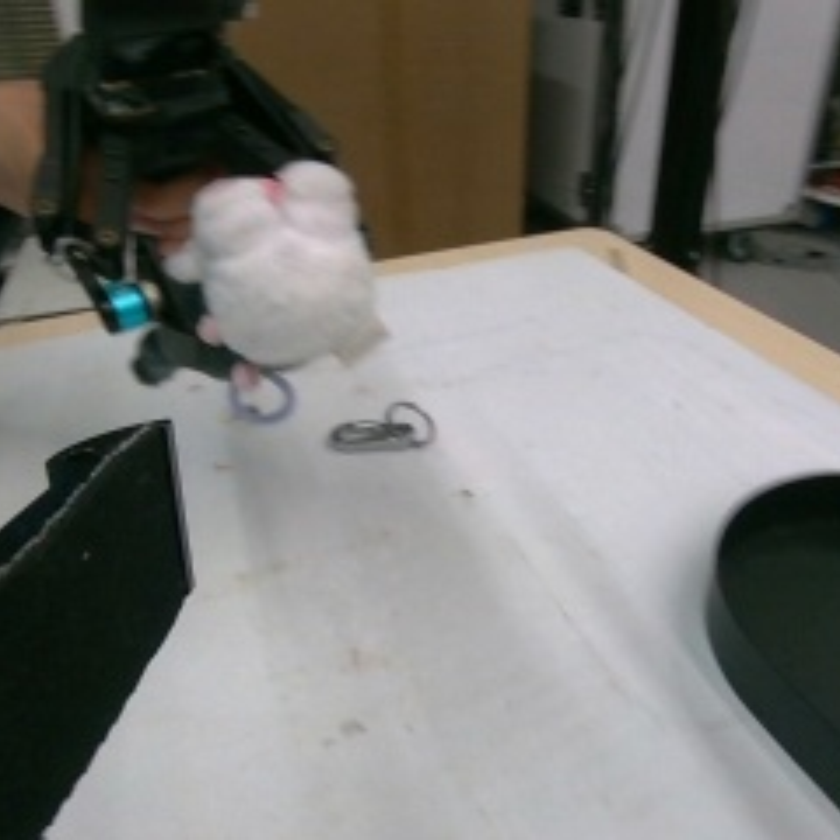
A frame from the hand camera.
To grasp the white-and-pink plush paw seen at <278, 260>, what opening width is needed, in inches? 1.8in.
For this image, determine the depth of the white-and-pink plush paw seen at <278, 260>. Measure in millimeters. 201mm.
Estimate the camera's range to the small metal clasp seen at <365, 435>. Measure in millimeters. 440mm.
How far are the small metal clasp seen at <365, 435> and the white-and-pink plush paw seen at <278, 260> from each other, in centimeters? 24.5cm.
